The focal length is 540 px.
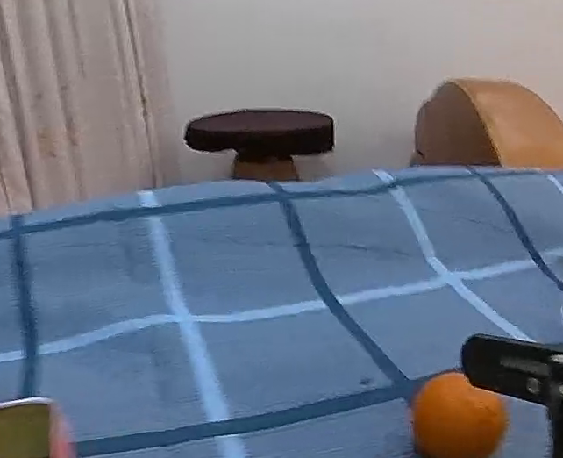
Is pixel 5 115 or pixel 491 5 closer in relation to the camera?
pixel 5 115

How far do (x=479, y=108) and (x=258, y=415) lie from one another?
53.31 inches

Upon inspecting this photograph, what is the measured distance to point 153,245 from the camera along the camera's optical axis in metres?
0.386

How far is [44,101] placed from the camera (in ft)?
5.301

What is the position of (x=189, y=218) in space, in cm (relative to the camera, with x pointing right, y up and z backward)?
(-6.8, 0.8, -40.3)

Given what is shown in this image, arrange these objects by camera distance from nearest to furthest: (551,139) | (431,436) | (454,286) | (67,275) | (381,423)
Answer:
(431,436)
(381,423)
(67,275)
(454,286)
(551,139)

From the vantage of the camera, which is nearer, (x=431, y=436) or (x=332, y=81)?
(x=431, y=436)

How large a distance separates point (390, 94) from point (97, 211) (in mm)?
2338

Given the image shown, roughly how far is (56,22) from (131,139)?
25.62 inches

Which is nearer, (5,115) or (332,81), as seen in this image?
(5,115)

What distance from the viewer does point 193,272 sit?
37.9cm

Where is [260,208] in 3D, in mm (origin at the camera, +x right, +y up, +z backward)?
(-16, 16, -422)

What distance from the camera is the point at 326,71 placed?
2537 mm

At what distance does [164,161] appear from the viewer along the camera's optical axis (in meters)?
2.551

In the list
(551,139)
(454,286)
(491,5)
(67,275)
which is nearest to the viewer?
(67,275)

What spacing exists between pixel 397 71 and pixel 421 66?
12.1cm

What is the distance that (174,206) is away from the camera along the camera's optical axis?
407mm

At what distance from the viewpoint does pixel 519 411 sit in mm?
267

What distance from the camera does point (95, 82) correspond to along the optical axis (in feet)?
6.526

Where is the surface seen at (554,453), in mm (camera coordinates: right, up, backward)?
(72, -49, -116)

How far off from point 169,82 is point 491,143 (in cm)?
171.0

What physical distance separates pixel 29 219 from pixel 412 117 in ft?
7.850

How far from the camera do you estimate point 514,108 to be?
1.420 meters
